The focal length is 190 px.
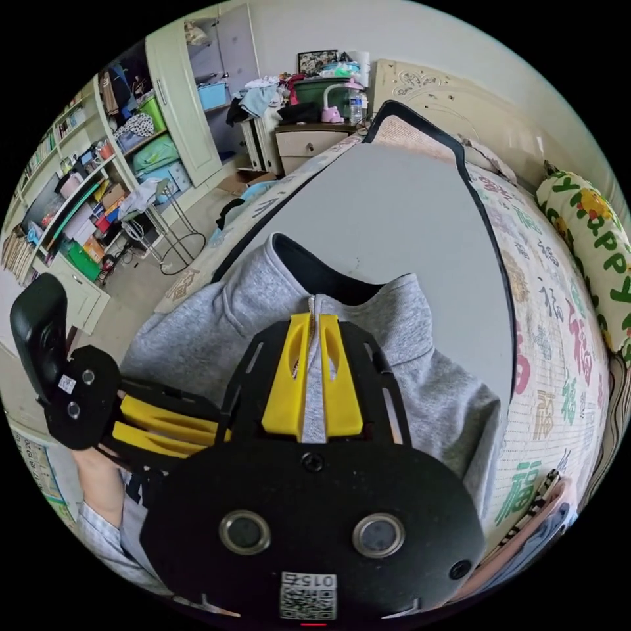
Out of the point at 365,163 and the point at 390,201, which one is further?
the point at 365,163

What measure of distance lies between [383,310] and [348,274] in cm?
9.1

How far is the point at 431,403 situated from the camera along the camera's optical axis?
0.502 ft

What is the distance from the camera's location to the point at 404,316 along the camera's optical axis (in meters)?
0.17

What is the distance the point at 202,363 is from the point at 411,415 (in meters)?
0.24

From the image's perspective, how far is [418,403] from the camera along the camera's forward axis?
0.512 ft

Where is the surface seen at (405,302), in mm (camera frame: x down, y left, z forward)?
(-17, -88, 171)

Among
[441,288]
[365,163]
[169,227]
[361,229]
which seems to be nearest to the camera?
[441,288]

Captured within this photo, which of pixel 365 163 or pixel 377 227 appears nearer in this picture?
pixel 377 227

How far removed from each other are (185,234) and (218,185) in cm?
56.8

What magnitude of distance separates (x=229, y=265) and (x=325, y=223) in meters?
0.19

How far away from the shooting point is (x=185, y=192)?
1.25 m

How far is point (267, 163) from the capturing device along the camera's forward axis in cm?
115.6

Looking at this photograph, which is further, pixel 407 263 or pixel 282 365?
pixel 407 263

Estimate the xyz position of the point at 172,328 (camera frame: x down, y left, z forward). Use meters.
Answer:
(0.011, 0.191, 0.202)

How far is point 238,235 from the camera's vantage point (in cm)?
34.0

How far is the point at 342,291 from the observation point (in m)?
0.23

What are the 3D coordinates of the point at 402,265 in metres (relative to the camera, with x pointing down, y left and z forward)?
(-0.081, -0.129, 0.255)

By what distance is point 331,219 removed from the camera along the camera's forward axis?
31.6cm

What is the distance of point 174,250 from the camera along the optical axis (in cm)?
112.6

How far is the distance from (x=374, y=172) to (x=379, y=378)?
0.59m

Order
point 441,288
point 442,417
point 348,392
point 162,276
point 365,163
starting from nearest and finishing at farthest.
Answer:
1. point 348,392
2. point 442,417
3. point 441,288
4. point 365,163
5. point 162,276

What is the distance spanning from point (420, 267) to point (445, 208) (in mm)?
257
